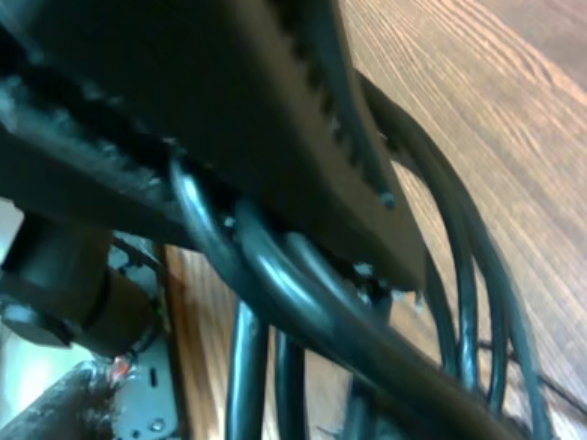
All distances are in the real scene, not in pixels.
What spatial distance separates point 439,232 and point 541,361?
0.10m

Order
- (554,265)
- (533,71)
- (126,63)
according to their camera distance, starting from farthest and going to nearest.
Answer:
(533,71) > (554,265) > (126,63)

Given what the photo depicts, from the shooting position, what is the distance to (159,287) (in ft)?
1.32

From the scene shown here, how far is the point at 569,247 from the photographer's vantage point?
331mm

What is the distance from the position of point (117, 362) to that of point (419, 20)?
1.393ft

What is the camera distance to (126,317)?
0.35m

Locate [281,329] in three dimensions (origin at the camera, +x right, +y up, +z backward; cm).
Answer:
(-0.2, -1.6, -7.0)

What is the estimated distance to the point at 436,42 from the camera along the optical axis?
469 millimetres

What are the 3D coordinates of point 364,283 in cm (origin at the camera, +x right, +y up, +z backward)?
(1.2, -1.1, -8.6)

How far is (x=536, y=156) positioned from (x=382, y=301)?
1.073ft

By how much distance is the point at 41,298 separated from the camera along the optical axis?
275mm

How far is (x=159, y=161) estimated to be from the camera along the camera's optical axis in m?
0.06

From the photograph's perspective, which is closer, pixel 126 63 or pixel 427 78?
pixel 126 63

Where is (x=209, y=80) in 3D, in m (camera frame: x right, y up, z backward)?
(-0.009, 0.014, -0.050)

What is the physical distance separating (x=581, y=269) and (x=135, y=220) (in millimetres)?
323

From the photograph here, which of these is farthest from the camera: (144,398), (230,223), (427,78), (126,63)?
(427,78)

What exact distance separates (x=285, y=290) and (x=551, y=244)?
317 millimetres

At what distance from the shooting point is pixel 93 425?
2.96 inches

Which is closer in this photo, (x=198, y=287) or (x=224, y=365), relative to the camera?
(x=224, y=365)

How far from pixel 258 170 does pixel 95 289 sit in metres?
0.28

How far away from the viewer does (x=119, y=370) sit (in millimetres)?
372

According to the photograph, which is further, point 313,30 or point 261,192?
point 313,30

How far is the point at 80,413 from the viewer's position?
0.07 meters
